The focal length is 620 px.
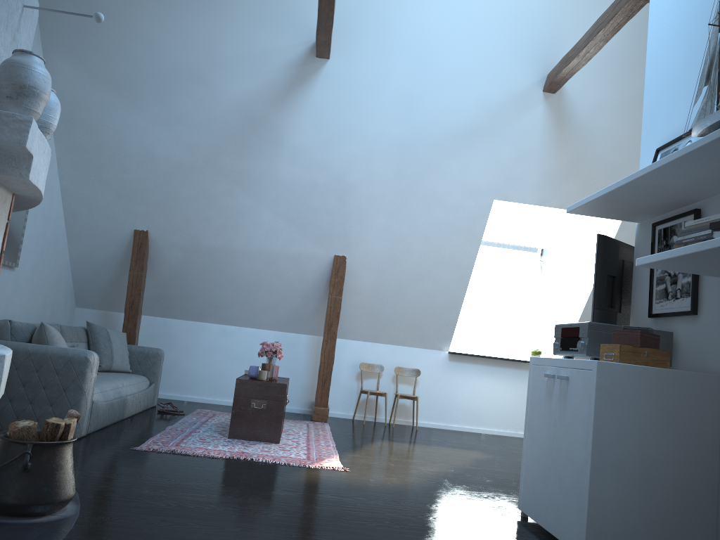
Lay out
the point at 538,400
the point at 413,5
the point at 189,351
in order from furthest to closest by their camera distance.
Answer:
the point at 189,351 → the point at 413,5 → the point at 538,400

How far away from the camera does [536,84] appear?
19.6 ft

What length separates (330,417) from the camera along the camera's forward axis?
7.53 meters

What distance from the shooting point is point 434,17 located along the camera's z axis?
18.5 ft

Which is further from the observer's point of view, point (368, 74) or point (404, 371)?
point (404, 371)

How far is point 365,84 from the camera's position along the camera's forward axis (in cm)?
597

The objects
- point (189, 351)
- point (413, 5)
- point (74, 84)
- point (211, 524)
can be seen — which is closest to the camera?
point (211, 524)

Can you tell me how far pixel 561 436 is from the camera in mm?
3177

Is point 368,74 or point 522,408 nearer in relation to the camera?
point 368,74

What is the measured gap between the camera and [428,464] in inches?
197

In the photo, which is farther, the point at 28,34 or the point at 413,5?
the point at 413,5

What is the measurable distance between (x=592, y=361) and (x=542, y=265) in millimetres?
11558

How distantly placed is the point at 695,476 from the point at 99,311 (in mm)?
6594

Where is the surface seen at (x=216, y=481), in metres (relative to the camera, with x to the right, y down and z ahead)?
(-0.82, 1.22, 3.58)

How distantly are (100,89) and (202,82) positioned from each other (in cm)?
99

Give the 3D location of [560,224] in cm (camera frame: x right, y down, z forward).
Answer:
(238, -54, 740)

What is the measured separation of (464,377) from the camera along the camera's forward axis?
780cm

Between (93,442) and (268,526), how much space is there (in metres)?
2.03

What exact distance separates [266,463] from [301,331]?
3.44 m

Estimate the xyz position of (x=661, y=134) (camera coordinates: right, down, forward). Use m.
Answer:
(1.82, -0.82, 3.77)

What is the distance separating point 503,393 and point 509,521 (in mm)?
4475

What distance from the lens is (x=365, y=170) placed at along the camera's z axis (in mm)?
6465

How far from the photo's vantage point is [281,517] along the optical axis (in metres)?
3.02
